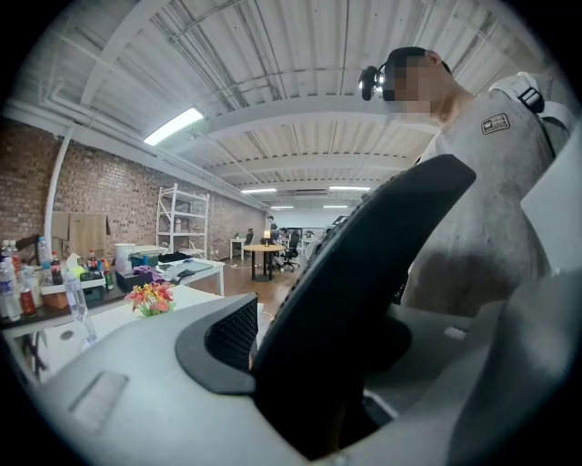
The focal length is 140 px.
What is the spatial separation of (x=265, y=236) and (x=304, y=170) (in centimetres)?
226.4

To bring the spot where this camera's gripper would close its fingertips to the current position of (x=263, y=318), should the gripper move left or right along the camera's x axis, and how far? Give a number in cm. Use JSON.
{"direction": "left", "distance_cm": 37.6}

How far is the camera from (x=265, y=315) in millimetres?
1613

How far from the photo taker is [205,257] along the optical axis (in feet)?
10.16

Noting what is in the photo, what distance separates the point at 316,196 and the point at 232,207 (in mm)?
3220

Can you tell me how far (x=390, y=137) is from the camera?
6.751ft

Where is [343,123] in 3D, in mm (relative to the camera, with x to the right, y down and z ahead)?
(865, -1838, 1910)

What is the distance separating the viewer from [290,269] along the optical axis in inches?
153.07

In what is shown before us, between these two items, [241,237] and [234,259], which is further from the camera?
[241,237]

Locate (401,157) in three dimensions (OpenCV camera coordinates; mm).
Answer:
(2690, -1811, 2630)

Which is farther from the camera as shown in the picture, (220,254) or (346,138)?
(220,254)

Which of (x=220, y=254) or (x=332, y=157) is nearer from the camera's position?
(x=332, y=157)

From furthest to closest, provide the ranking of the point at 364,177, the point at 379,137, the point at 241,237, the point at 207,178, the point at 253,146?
the point at 241,237 → the point at 364,177 → the point at 207,178 → the point at 253,146 → the point at 379,137

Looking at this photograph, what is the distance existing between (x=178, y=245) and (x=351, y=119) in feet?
13.80

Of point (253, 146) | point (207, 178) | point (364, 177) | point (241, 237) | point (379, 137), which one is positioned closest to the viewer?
point (379, 137)

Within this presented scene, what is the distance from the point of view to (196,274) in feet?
3.22

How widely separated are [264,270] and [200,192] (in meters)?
2.87

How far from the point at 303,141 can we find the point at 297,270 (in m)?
3.22

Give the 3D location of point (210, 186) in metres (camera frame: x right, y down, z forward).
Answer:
(-2.490, -1.374, 3.722)

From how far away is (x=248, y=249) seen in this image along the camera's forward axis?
278.0 cm

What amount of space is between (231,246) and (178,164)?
10.954 feet

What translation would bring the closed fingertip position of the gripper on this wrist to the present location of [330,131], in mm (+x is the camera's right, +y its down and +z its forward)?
(696, -1895, 2058)

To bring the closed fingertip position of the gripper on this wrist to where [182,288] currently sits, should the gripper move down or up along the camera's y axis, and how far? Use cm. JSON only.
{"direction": "down", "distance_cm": 29.8}

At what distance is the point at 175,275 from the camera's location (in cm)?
81.6

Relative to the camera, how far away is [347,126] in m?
1.97

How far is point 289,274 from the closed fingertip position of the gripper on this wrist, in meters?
3.54

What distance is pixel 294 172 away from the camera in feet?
13.29
